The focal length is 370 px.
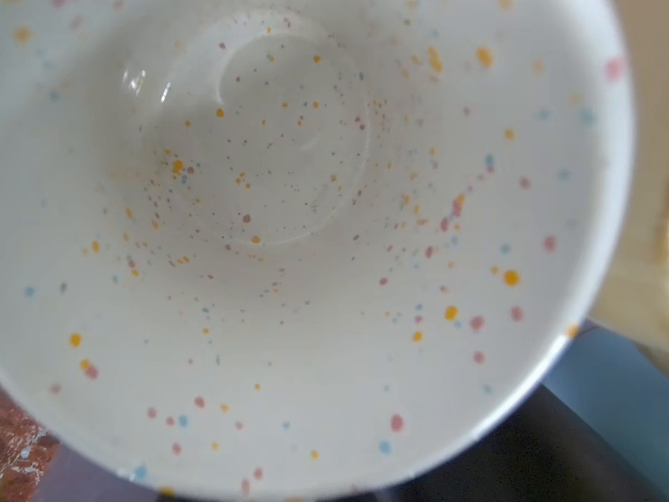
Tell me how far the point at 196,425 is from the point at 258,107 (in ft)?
0.301

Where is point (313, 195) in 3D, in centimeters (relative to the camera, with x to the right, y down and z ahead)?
(-0.8, -1.9, 13.3)

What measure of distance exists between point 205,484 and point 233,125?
0.317ft

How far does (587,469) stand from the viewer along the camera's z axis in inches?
4.34

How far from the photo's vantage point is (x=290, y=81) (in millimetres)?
117

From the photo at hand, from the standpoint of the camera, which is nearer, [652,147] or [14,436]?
[652,147]

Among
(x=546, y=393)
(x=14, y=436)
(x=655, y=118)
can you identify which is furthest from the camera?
(x=14, y=436)

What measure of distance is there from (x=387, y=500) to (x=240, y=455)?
7.0 cm

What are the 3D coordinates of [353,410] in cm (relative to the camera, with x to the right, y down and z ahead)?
(0.3, 2.8, 7.4)

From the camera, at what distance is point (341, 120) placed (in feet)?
0.408

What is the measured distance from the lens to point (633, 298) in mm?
76

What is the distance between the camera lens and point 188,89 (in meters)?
0.109

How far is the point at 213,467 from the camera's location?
62 mm

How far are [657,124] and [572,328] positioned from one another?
1.19 inches

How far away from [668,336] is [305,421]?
0.065m

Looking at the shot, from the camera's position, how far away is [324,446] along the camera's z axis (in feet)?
0.229

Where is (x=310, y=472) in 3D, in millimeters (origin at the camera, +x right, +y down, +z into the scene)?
(-5, 35, 66)

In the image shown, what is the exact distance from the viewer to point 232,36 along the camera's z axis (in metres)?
0.106

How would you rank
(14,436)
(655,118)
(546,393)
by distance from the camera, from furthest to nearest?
1. (14,436)
2. (546,393)
3. (655,118)

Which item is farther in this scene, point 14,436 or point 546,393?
point 14,436

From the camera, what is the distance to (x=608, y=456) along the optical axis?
0.119 metres
